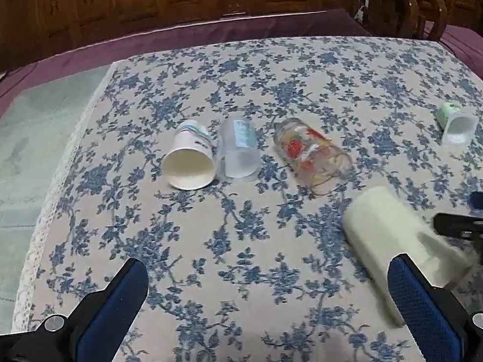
- Would a stick that only spans the distance from the camera to the white paper cup @ (192, 163) be long enough to touch the pale green cup @ (403, 238) from the camera?
- Yes
- Would the lens need a longer focus distance for the white paper cup @ (192, 163) than for the pale green cup @ (403, 238)?
- Yes
- Viewing this image upside down (turned, not mirrored), which side of the frosted plastic cup @ (239, 151) is the pale green cup @ (403, 238) on, right or left?
- Left
- Which appears later when sweeping across the photo from left to right, the white paper cup @ (192, 163) or the pale green cup @ (403, 238)?
- The pale green cup
- If the white paper cup @ (192, 163) stays put and the small white-and-green cup @ (457, 124) is nudged so they separate, which way is the small white-and-green cup @ (457, 124) nudged, right or left, as the camera sees it?
- Right
- Would nudging the small white-and-green cup @ (457, 124) leftward in the camera's view give it more room from the frosted plastic cup @ (239, 151)?
- No
